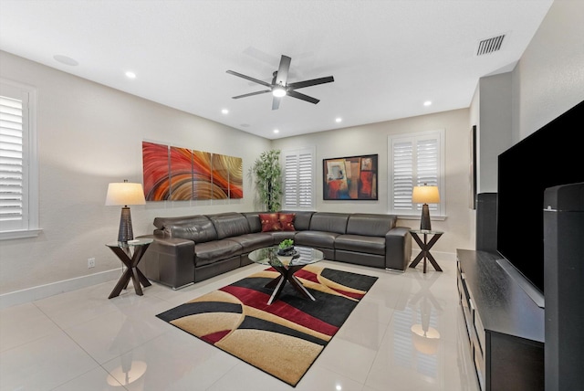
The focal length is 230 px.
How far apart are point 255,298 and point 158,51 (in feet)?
10.0

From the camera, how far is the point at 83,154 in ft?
10.6

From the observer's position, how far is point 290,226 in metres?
5.43

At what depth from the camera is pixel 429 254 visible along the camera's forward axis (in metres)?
3.89

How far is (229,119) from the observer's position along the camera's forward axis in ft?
16.0

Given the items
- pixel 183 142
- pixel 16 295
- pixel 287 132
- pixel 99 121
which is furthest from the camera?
pixel 287 132

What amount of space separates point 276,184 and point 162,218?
297 centimetres

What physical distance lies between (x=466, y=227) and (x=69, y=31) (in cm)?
613

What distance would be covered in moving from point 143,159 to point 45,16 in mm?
2030

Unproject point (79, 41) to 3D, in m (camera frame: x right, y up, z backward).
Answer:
(-2.21, 1.60, -2.43)

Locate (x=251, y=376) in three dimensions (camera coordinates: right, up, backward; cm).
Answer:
(-29, -129, -166)

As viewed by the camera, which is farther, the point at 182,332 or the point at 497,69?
the point at 497,69

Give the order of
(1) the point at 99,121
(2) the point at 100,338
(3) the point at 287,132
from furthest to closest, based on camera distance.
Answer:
1. (3) the point at 287,132
2. (1) the point at 99,121
3. (2) the point at 100,338

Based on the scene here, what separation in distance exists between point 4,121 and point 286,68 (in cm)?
325

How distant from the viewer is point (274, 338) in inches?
82.2

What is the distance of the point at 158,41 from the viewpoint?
7.91 feet

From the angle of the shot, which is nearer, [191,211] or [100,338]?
[100,338]

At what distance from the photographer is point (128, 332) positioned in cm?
216

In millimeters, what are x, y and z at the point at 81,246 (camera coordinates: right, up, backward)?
(-2872, -692, -3180)

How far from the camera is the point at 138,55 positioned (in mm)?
2652

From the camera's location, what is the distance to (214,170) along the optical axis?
16.4ft

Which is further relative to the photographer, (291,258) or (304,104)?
(304,104)

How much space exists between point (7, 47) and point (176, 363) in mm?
3763
